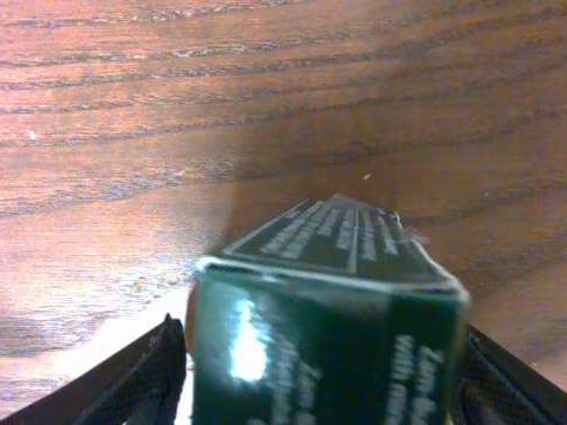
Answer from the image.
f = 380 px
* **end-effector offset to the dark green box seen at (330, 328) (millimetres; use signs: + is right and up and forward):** [3, 19, -13]
